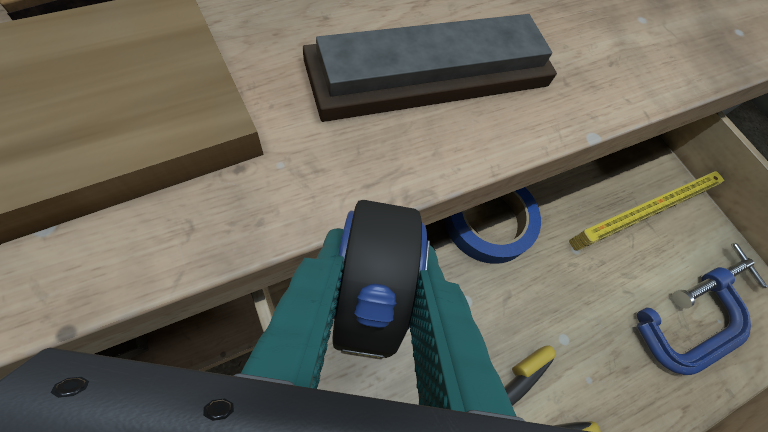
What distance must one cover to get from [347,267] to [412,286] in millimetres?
28

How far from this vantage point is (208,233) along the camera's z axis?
27.4cm

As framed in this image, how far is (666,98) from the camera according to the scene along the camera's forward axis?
0.389m

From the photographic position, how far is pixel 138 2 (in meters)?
0.314

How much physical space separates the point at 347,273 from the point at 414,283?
0.028 metres

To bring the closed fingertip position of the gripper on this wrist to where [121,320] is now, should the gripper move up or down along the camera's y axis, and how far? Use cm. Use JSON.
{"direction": "down", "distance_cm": 4.4}

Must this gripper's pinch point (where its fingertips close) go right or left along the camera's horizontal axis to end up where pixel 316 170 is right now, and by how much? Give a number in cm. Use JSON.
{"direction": "left", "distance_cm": 5.0}

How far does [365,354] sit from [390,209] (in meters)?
0.075

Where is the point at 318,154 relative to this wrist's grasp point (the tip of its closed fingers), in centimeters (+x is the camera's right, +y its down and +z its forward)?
(-4.9, -7.1, 10.5)

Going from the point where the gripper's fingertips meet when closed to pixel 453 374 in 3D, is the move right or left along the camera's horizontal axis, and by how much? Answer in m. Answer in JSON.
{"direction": "right", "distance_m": 0.021}

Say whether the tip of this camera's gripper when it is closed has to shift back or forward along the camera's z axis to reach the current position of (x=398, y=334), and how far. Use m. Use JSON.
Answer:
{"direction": "back", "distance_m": 0.040}

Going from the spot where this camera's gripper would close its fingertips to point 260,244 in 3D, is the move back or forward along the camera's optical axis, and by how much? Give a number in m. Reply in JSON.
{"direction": "forward", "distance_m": 0.069}

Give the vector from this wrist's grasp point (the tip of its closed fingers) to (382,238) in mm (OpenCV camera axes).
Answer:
(2, -12, -40)

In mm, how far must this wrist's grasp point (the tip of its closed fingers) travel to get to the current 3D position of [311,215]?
99

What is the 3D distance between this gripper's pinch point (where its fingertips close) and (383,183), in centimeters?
11.2

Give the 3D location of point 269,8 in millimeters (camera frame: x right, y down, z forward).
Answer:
(-108, -196, 371)

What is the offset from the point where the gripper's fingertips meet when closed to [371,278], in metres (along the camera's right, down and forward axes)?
(-0.002, 0.004, -0.047)

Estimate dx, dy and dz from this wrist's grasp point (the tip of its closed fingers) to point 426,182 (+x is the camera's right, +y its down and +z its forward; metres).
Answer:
(0.037, -0.049, 0.107)

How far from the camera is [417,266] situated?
0.539ft

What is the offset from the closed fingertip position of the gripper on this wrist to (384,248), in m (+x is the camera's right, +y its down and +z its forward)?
(0.003, -0.008, -0.042)
